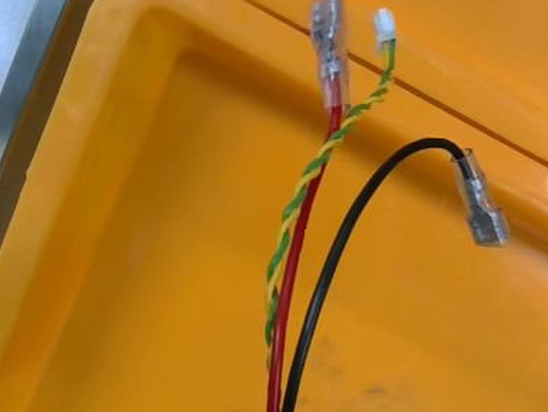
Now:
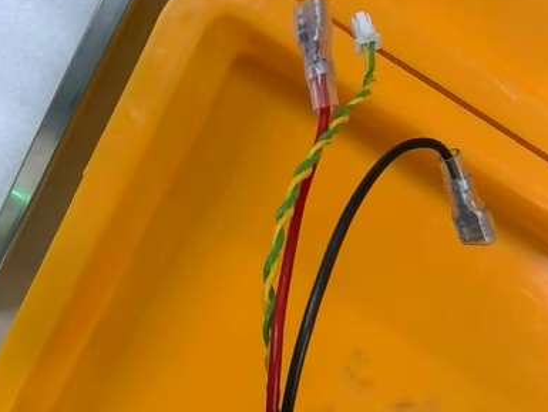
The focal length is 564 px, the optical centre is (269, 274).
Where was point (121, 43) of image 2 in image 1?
[64, 46]
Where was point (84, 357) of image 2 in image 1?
[52, 364]
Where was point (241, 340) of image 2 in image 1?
[207, 336]
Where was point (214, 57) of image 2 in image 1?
[154, 53]
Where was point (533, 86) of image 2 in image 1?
[476, 62]
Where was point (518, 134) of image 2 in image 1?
[454, 107]
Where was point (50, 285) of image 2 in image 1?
[2, 291]
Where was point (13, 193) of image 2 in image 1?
out of view
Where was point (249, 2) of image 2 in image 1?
out of view
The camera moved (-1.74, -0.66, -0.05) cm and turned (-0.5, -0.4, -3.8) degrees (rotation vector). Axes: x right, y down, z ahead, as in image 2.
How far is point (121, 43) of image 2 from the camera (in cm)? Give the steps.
Match in image 1: (64, 46)
Lens distortion: small
Corrected for the turn = (64, 46) rotated by (0.5, 0.4, 3.8) degrees = (83, 28)
Shift in x = 83 − 121 = -38 px
Pixels from centre = 83 − 269 = -186 px
Depth = (focal length × move right − pixels from centre × move ahead) / shift = (564 × (-1.74) − (-186) × (-0.05)) / (-38) = (-981.36 − 9.3) / (-38) = -990.66 / (-38) = 26.1 cm
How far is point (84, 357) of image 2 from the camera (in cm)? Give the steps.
Match in image 1: (52, 364)
Lens distortion: small
Corrected for the turn = (52, 364) rotated by (0.5, 0.4, 3.8) degrees = (51, 344)
Shift in x = 51 − 84 = -33 px
Pixels from centre = 51 − 269 = -218 px
Depth = (focal length × move right − pixels from centre × move ahead) / shift = (564 × (-1.74) − (-218) × (-0.05)) / (-33) = (-981.36 − 10.9) / (-33) = -992.26 / (-33) = 30.1 cm
